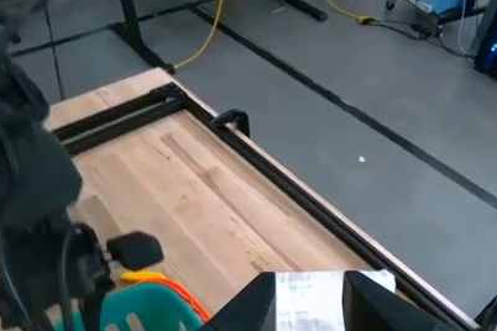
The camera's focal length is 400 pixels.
how far till the fingertips are even with the basket at (151,313)
=> 339mm.
lateral/vertical alignment correction for the basket at (151,313)
=> Left by 170mm, down by 236mm.
